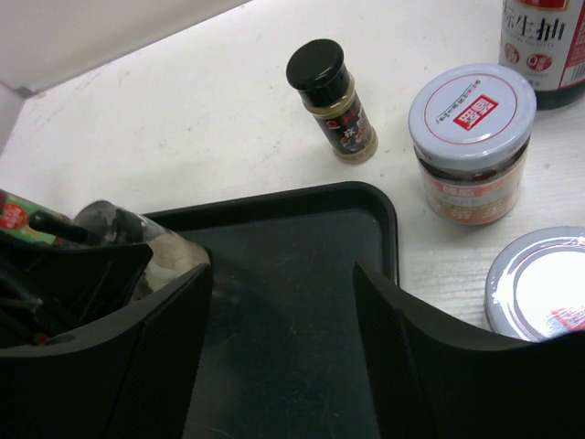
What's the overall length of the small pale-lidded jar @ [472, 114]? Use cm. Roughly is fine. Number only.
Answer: 10
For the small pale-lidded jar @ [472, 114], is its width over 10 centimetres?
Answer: No.
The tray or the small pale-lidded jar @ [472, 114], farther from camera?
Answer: tray
